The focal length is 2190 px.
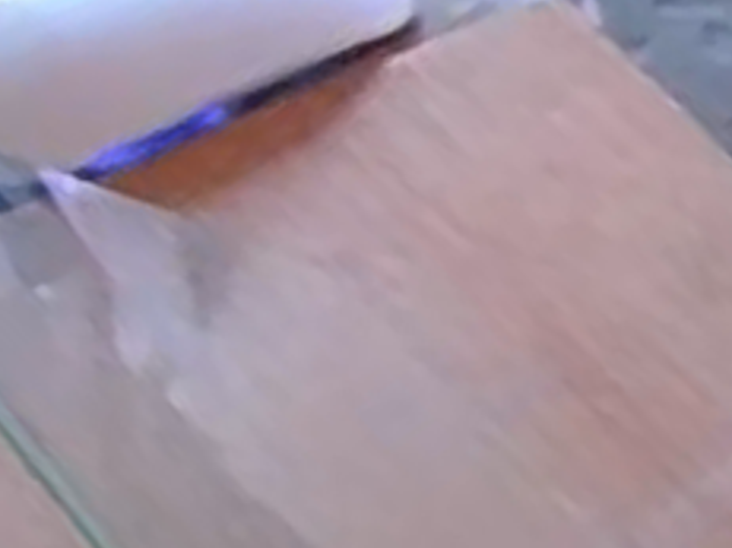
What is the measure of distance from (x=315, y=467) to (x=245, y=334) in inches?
1.56

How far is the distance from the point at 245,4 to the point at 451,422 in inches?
5.42

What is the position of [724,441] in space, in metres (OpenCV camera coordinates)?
(0.074, 0.035, 0.456)

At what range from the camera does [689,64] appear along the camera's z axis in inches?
65.48

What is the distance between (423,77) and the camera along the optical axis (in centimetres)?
53.5

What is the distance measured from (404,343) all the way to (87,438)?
72 mm

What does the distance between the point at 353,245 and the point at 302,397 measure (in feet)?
0.14

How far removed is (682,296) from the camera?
48.3 cm

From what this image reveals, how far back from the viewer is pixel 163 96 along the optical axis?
534 mm

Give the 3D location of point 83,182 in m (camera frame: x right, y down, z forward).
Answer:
(-0.066, -0.022, 0.514)

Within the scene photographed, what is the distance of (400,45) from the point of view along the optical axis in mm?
547

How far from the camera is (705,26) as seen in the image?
1693mm

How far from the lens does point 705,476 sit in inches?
17.76

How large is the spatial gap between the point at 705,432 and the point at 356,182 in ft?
0.35

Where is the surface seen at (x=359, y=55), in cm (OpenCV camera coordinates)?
(-0.2, -5.4, 54.5)

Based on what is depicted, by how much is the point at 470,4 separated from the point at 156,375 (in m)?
0.14

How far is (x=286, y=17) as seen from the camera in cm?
54.9

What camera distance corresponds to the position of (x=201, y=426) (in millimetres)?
468
